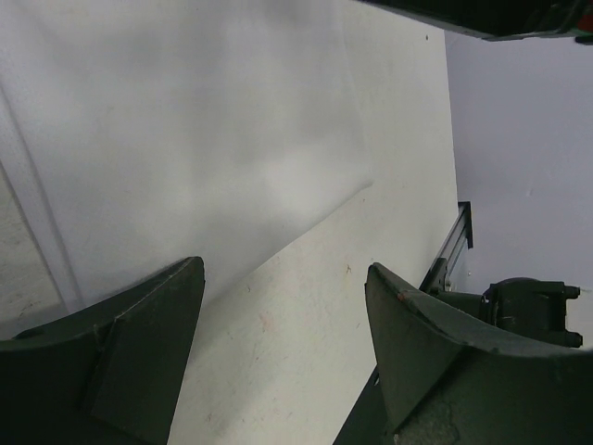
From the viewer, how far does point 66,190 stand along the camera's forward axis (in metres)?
0.113

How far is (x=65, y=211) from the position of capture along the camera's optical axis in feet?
0.369

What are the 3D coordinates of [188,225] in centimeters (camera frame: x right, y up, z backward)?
(-4.4, 0.0, -15.2)

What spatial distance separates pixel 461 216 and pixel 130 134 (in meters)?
0.649

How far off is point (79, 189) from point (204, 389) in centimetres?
9.9

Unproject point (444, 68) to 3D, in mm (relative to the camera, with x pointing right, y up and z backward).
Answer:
(228, 241, -549)

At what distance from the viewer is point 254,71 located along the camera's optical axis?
0.606 ft

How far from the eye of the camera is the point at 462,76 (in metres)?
0.602

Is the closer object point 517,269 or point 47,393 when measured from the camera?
point 47,393

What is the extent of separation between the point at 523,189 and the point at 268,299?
0.597m

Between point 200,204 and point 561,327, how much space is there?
404 millimetres

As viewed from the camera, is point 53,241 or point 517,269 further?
point 517,269

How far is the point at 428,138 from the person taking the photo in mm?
466

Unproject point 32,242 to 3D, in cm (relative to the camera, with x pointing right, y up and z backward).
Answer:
(-7.7, -0.5, -10.5)

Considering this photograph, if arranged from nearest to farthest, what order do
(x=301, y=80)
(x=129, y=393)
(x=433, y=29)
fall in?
(x=129, y=393) → (x=301, y=80) → (x=433, y=29)

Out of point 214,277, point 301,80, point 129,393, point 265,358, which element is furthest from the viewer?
point 301,80

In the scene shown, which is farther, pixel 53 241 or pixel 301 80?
pixel 301 80

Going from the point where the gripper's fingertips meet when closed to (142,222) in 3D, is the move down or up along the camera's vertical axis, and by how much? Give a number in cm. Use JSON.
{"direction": "up", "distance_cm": 1.9}

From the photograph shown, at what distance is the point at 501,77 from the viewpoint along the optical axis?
57.5 cm

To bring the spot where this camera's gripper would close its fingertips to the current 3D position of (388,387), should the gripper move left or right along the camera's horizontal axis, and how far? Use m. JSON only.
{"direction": "right", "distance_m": 0.034}

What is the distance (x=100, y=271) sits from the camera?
0.398ft

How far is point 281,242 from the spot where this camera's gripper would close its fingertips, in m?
0.058

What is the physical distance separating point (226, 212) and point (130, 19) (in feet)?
0.275

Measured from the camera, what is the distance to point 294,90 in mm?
214

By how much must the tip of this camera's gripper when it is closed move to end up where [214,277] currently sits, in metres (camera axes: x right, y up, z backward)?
(-0.031, -0.006, -0.015)

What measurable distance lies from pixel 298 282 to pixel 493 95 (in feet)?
1.800

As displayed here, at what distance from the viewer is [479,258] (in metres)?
0.707
